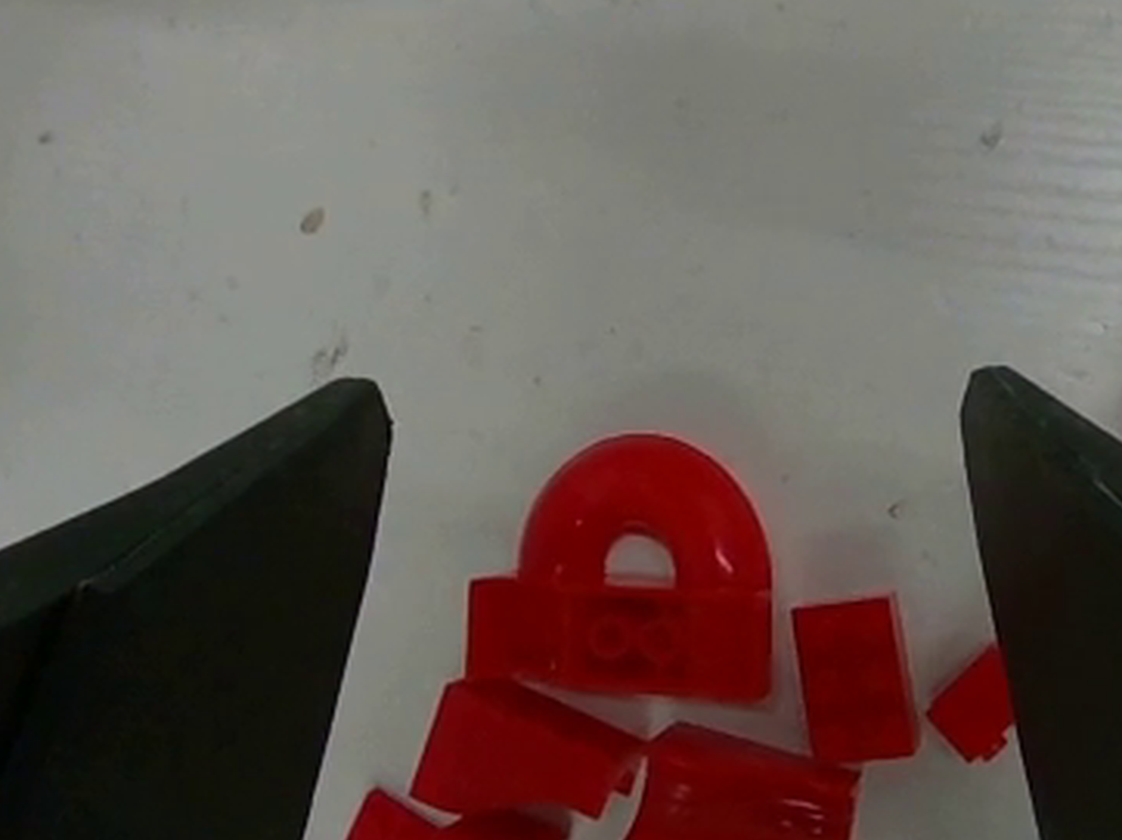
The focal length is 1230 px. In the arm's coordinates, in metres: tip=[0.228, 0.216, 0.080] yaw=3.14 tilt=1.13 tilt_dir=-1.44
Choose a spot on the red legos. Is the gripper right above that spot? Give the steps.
Red legos: at (748, 810)
Where the gripper would land: (787, 437)
Error right in the picture ≈ -0.006 m
Error up in the picture ≈ -0.058 m
Picture right, in the arm's axes = (cos(yaw), sin(yaw)) = (cos(3.14), sin(3.14)) = (-1.000, 0.002)
Picture up, in the arm's axes = (-sin(yaw), cos(yaw)) = (-0.002, -1.000)
Move = error right × picture right + error up × picture up = -0.006 × (-1.000, 0.002) + (-0.058) × (-0.002, -1.000) = (0.006, 0.058) m
Goal = tip + move = (0.228, 0.216) + (0.006, 0.058) = (0.234, 0.274) m
Distance to move = √(0.006² + 0.058²) = 0.058 m
Lined up (within 0.02 m)? 0.058 ≥ 0.02, so no
